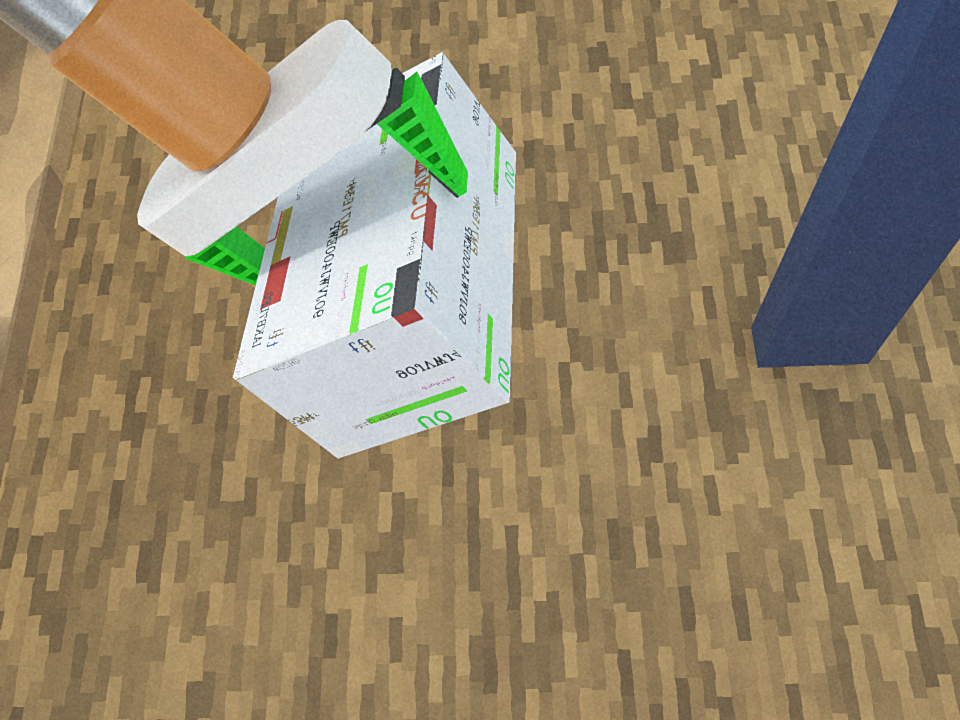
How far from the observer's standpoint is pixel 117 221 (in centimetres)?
186.6

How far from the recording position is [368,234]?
39.5 centimetres

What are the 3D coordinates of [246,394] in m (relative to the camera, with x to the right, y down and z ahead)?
(-0.407, 0.060, 1.692)

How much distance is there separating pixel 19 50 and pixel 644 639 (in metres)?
1.153

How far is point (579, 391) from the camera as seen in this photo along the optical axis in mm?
1671

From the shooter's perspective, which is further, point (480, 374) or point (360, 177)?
point (360, 177)

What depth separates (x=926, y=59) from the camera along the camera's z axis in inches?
39.90

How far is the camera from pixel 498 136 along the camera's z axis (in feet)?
1.570

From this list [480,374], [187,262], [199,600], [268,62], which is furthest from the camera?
[268,62]

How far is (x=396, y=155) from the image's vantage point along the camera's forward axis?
41.9 cm

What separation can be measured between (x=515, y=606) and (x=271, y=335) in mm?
1196

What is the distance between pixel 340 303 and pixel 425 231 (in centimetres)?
4.3

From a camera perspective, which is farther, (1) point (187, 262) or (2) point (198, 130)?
(1) point (187, 262)

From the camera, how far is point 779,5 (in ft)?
6.726

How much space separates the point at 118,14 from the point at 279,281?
12.3cm

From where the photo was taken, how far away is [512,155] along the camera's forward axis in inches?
19.19

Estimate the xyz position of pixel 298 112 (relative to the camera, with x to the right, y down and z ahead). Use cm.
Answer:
(-6.6, -9.0, 35.3)
